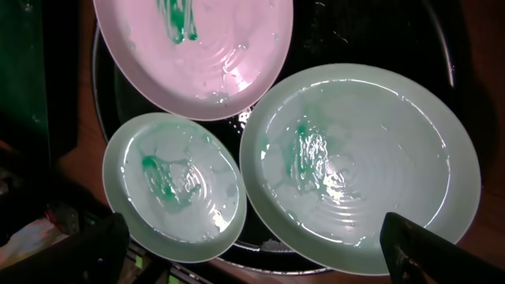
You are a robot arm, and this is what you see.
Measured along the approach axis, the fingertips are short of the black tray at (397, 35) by 134 mm.
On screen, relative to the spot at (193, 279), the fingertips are higher.
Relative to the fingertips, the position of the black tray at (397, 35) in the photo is higher.
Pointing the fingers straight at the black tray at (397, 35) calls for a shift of 109 mm right and 64 mm up.
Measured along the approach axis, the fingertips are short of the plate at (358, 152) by 124 mm.
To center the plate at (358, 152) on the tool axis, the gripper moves 92 mm right and 29 mm down.
